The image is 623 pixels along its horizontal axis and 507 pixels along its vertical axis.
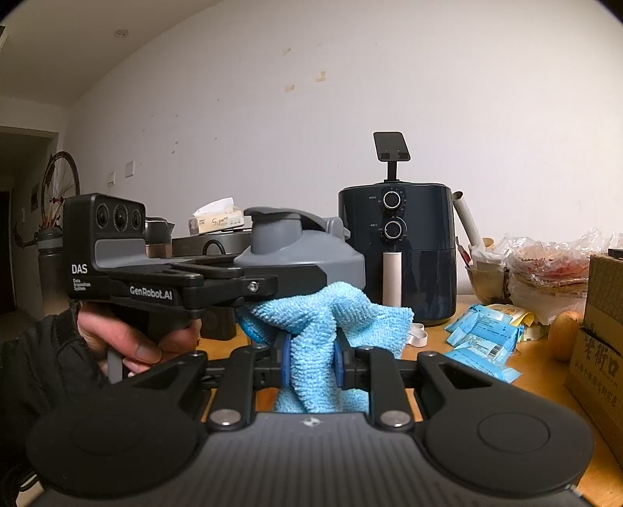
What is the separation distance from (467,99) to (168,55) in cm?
169.0

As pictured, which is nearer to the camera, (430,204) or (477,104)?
(430,204)

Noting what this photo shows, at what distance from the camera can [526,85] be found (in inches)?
28.42

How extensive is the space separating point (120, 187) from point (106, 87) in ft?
3.328

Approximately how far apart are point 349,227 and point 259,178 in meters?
0.684

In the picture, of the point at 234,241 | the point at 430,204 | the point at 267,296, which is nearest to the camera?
the point at 267,296

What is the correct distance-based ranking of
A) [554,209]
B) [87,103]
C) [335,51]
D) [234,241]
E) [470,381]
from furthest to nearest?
[87,103]
[335,51]
[554,209]
[234,241]
[470,381]

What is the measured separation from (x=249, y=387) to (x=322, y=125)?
1.126 m

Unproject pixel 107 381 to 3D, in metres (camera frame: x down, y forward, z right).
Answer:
(0.102, 0.190, -0.175)

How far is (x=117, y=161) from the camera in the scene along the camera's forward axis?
4.968 feet

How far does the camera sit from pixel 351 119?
3.272 feet

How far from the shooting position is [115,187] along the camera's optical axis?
153.3 centimetres

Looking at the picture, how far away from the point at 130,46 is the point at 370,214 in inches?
87.92

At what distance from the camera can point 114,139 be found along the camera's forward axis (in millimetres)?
1517

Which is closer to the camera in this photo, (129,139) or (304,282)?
(304,282)

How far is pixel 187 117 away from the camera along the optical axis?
4.164ft

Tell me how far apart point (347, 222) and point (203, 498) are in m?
0.598

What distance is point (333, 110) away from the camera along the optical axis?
1.016 m

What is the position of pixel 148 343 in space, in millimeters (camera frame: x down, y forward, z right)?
(59, 187, -120)

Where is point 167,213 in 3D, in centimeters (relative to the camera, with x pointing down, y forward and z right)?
(-26.1, 136.1, -73.5)

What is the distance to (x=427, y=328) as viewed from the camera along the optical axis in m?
0.553

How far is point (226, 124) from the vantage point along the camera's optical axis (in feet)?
3.905

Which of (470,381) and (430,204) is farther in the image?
(430,204)
